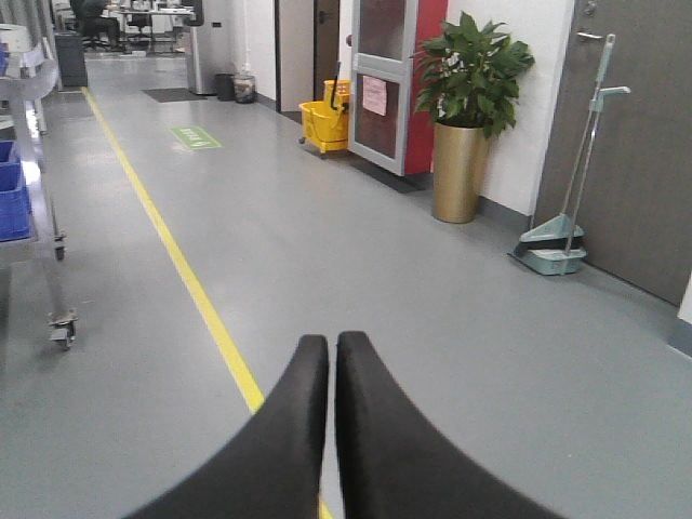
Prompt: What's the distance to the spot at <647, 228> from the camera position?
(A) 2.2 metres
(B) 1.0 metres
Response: A

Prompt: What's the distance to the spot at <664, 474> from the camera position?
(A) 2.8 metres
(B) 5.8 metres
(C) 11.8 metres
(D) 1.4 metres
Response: D

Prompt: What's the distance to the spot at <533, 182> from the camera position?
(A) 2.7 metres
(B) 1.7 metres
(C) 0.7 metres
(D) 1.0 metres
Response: A

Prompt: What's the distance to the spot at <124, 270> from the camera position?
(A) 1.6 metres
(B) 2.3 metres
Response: B

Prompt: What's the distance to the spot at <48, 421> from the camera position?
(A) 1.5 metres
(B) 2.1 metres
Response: A

